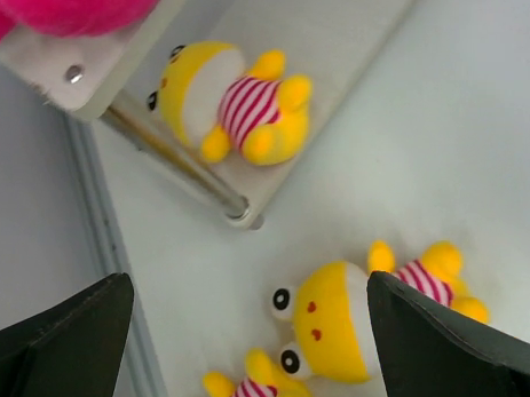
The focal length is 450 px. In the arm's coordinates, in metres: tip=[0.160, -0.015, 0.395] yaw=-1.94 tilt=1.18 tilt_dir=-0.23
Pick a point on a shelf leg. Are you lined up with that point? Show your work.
Shelf leg: pixel (128, 117)
Where the gripper would land if lowered straight down: (352, 331)
Error right in the picture ≈ -0.109 m
Error up in the picture ≈ 0.125 m
Picture right, in the arm's axes = (cos(yaw), sin(yaw)) = (cos(-1.94), sin(-1.94)) = (-0.361, -0.933)
Picture up, in the arm's axes = (-sin(yaw), cos(yaw)) = (0.933, -0.361)
Move = error right × picture right + error up × picture up = -0.109 × (-0.361, -0.933) + 0.125 × (0.933, -0.361) = (0.156, 0.057) m
New position = tip + move = (0.160, -0.015) + (0.156, 0.057) = (0.316, 0.042) m
Length of the move = √(0.156² + 0.057²) = 0.166 m
Lined up (within 0.02 m)? 0.166 ≥ 0.02, so no
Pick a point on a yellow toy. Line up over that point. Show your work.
Yellow toy: pixel (220, 105)
Where the gripper would land if lowered straight down: (352, 331)
Error right in the picture ≈ -0.118 m
Error up in the picture ≈ 0.232 m
Picture right, in the arm's axes = (cos(yaw), sin(yaw)) = (cos(-1.94), sin(-1.94)) = (-0.361, -0.933)
Picture up, in the arm's axes = (-sin(yaw), cos(yaw)) = (0.933, -0.361)
Move = error right × picture right + error up × picture up = -0.118 × (-0.361, -0.933) + 0.232 × (0.933, -0.361) = (0.259, 0.026) m
New position = tip + move = (0.160, -0.015) + (0.259, 0.026) = (0.419, 0.011) m
Length of the move = √(0.259² + 0.026²) = 0.260 m
Lined up before the move (within 0.02 m)? 0.260 ≥ 0.02, so no
